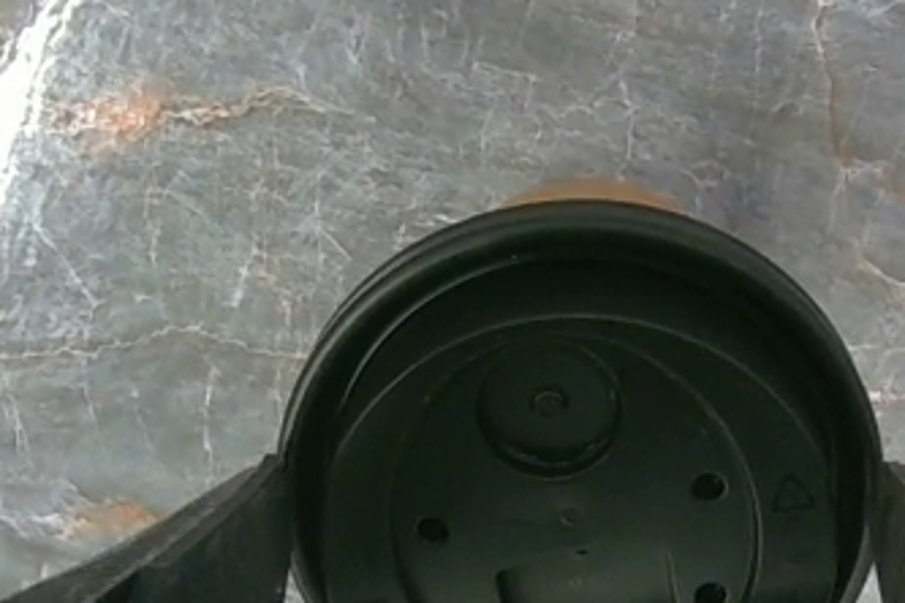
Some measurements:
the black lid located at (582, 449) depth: 6 inches.
